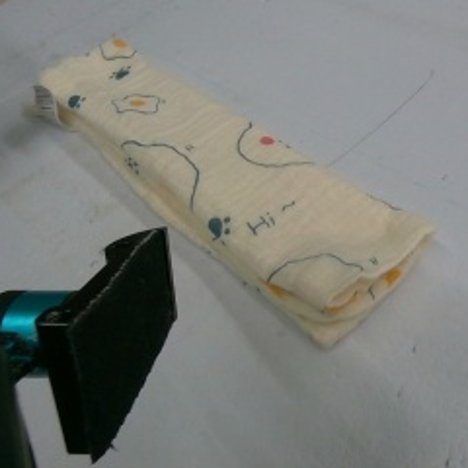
Looking at the fabric at (314,240), how wide is it?
[a] 8.5 inches
[b] 2.8 inches
[c] 4.9 inches
b
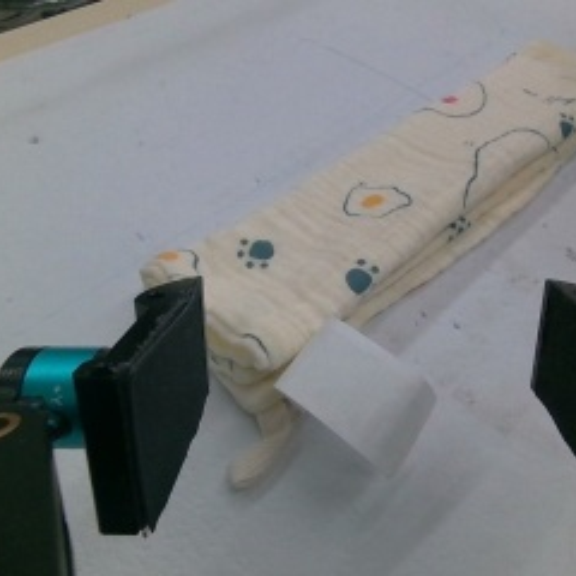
Looking at the white tag at (366,394), how wide is it?
1.1 inches
